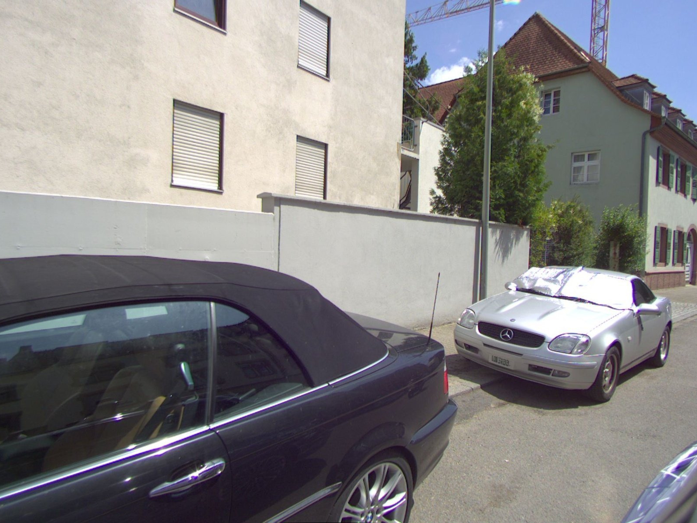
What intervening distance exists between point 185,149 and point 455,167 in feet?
21.3

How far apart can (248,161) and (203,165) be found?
93 cm

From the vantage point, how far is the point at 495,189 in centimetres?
985

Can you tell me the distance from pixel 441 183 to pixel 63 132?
8.07m

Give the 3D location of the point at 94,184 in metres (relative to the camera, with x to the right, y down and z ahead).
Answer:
(-3.56, -1.04, 5.87)

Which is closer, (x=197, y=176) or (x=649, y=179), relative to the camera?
(x=197, y=176)

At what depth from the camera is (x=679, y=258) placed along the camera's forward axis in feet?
71.6

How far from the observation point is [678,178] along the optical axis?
21519 mm

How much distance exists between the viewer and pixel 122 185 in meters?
6.18

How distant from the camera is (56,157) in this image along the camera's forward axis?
18.1ft

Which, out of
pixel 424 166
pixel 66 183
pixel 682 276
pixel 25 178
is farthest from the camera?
pixel 682 276

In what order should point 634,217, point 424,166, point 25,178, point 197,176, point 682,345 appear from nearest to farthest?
point 25,178
point 197,176
point 682,345
point 424,166
point 634,217

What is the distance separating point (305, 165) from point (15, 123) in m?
5.08

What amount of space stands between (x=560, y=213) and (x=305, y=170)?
8.13 metres

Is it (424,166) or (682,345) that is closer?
(682,345)

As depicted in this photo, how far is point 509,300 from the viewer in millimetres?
5498

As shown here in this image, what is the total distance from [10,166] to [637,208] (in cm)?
2151

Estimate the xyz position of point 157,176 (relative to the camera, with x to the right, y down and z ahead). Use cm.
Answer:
(-297, -127, 656)

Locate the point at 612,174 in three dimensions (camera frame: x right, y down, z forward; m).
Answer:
(11.56, -3.69, 19.55)

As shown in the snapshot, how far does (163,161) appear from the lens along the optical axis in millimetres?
6627

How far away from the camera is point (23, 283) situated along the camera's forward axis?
1.28 m

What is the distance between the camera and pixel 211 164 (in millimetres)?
7327

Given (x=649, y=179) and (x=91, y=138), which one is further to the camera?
(x=649, y=179)
